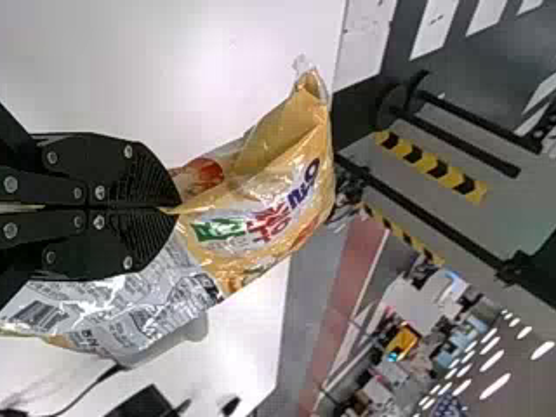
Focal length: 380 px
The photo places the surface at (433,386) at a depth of 9.75 m.
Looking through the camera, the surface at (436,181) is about 2.33 m away.
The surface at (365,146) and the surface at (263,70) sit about 2.18 m from each other.
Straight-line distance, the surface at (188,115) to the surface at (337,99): 1.69 m.
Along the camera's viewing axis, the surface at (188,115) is 0.44 m out.
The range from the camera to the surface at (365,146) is 2.56 m.
